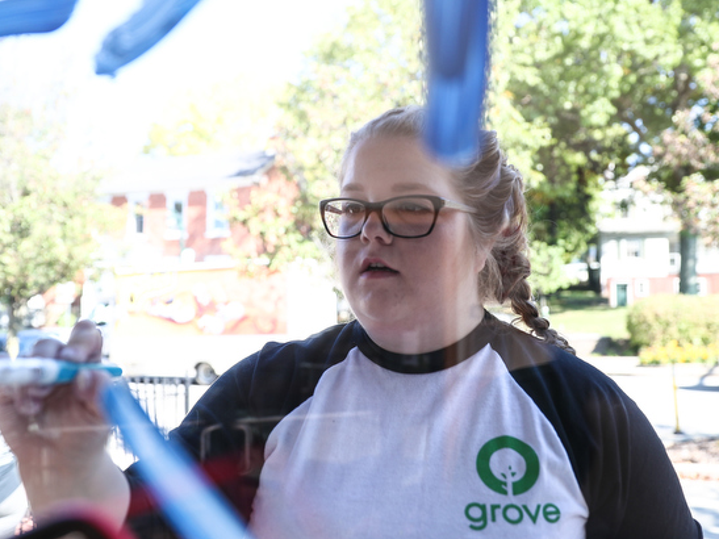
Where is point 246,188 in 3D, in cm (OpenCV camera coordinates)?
(-16, -12, 110)

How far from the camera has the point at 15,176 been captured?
628 millimetres

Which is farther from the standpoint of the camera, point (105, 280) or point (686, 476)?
point (686, 476)

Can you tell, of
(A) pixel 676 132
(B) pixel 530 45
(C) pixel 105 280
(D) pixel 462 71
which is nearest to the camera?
(D) pixel 462 71

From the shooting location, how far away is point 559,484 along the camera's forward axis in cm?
80

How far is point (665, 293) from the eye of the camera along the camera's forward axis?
1087 cm

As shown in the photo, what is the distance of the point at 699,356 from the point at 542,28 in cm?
655

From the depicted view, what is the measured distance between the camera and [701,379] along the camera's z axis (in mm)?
7955

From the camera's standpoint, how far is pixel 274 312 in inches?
55.5

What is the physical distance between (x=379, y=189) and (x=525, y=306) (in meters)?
0.40

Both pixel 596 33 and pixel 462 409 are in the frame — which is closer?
pixel 462 409

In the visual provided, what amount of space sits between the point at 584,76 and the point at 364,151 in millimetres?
7506

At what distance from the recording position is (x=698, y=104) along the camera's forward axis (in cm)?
649

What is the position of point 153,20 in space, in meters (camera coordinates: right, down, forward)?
(-0.13, -0.15, 0.46)

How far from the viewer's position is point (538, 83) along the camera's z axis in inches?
194

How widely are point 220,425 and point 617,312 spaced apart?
10025 mm

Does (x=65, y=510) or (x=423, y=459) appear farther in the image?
(x=423, y=459)

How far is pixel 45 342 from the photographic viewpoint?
1.33 feet

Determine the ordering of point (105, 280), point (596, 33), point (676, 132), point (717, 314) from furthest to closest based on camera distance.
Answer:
point (717, 314), point (596, 33), point (676, 132), point (105, 280)

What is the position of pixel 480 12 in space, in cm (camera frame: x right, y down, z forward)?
(7, -14, 42)

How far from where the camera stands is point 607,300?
1129 centimetres

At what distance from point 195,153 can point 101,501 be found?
413mm

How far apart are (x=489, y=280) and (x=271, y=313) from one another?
20.6 inches
